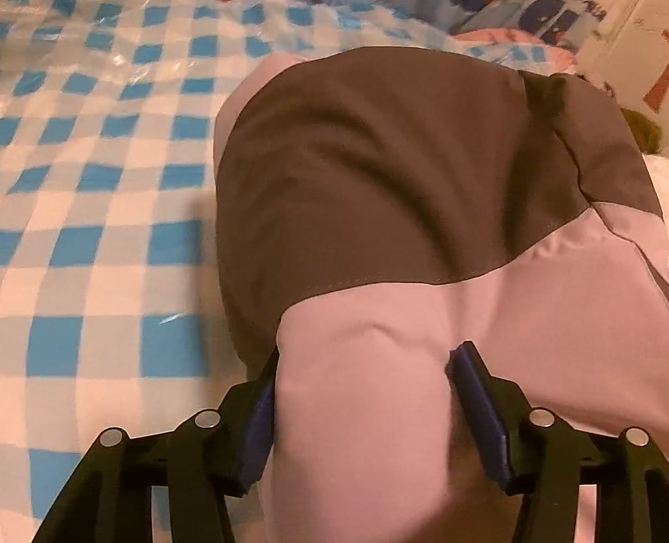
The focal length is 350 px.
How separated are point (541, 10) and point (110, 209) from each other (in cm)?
147.1

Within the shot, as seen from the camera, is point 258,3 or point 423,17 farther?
point 423,17

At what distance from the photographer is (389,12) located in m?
0.709

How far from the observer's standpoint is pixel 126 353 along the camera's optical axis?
0.227m

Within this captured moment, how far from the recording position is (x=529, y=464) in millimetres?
59

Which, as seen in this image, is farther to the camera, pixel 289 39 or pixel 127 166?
pixel 289 39

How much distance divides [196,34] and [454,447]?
72.7 centimetres

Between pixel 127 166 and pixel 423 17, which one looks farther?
pixel 423 17

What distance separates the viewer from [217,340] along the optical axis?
0.267 meters

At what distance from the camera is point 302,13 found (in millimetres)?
592

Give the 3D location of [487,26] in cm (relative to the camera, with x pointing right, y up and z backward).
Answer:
(53.5, 90.0, -94.7)

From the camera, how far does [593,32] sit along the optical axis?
907 mm

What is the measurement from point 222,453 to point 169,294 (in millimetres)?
237

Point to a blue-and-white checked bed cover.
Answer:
(63, 210)

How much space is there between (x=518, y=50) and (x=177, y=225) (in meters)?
1.120

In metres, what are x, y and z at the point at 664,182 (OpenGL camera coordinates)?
(0.546, 0.148, -0.368)

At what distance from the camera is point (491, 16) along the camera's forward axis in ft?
2.953

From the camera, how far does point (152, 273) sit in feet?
0.918
